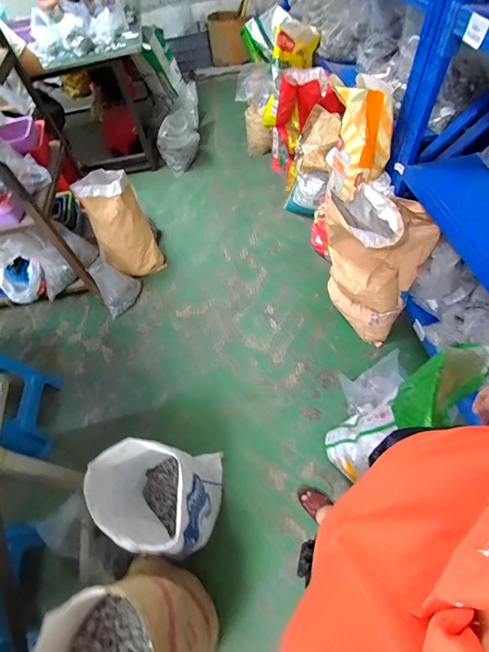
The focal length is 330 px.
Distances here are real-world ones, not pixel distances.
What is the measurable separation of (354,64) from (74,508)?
220.7 cm

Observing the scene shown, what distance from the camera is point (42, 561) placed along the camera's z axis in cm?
111.0

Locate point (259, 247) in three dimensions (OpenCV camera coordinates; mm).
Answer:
(81, -431, 1802)

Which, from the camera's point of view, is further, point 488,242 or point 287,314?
point 287,314

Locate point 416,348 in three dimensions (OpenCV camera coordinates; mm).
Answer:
(723, 93, 1371)

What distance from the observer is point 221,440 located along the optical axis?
1.287 m

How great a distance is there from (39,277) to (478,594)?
1.689m

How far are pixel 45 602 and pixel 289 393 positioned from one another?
1.075 meters

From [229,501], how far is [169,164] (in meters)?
2.084

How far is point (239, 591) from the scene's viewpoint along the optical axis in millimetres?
1103

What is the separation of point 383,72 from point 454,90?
386 mm

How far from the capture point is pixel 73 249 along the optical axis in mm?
1457

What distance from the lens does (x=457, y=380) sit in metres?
0.865

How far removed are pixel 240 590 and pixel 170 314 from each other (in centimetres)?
114.1

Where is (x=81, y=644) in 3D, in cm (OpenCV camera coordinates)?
(-40.7, 79.5, 81.7)

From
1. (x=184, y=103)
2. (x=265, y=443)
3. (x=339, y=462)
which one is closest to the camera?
(x=339, y=462)

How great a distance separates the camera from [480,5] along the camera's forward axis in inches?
29.32

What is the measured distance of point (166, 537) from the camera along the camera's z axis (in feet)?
3.415

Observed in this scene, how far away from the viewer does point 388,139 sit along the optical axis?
3.884ft

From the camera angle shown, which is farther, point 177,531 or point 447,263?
point 447,263

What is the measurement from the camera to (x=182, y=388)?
1.385 metres

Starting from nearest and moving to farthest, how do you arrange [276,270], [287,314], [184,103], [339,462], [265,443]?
[339,462], [265,443], [287,314], [276,270], [184,103]

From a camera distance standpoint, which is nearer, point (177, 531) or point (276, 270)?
point (177, 531)
